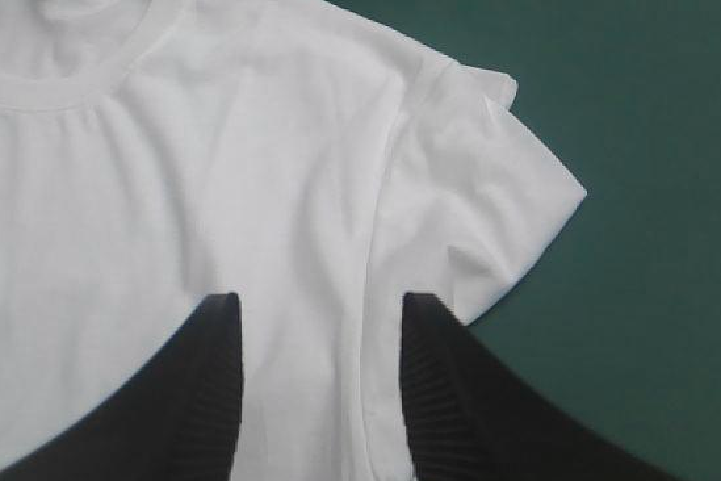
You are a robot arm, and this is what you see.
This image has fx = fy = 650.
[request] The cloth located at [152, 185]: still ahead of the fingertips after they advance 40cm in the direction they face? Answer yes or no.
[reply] no
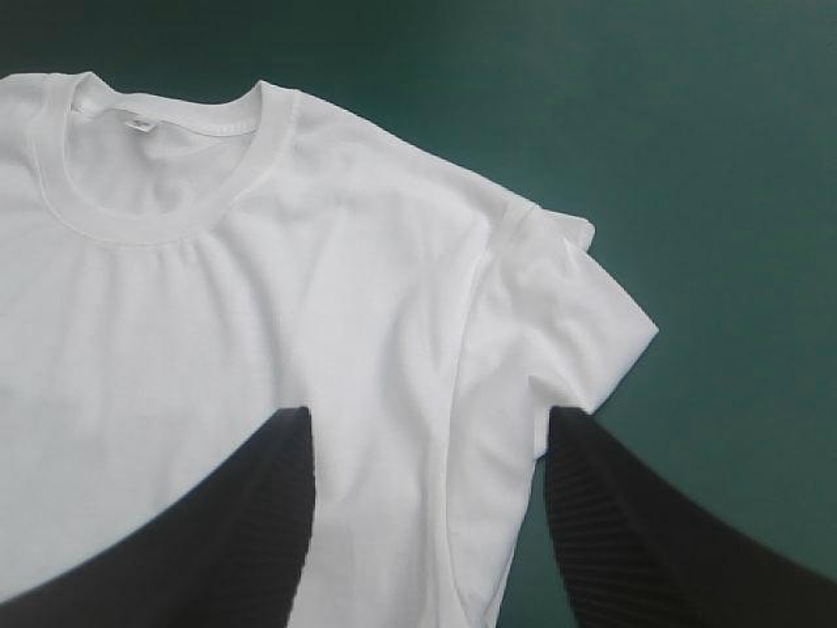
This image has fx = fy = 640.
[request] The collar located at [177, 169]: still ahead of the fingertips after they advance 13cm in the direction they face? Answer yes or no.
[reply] yes
